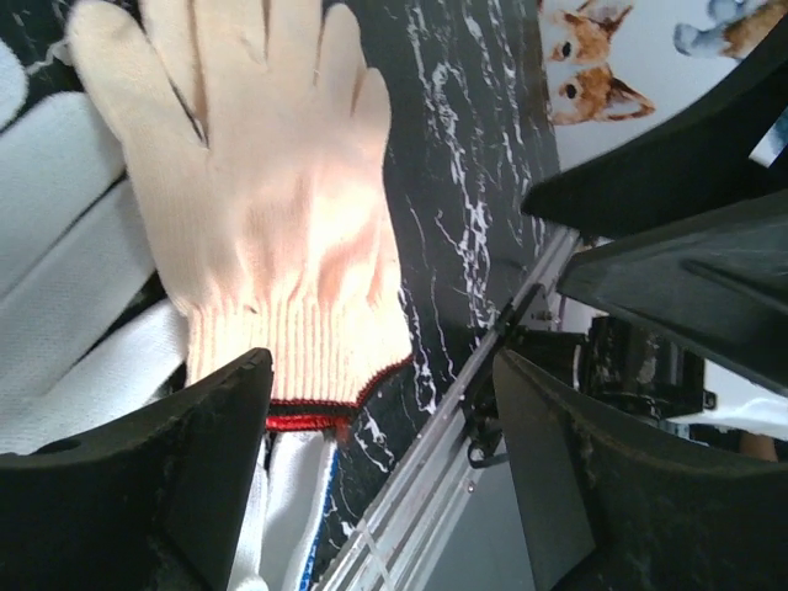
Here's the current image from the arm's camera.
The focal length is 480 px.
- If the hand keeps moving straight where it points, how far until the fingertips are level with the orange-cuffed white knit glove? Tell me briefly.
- 8.0 centimeters.
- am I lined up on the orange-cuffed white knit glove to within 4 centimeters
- no
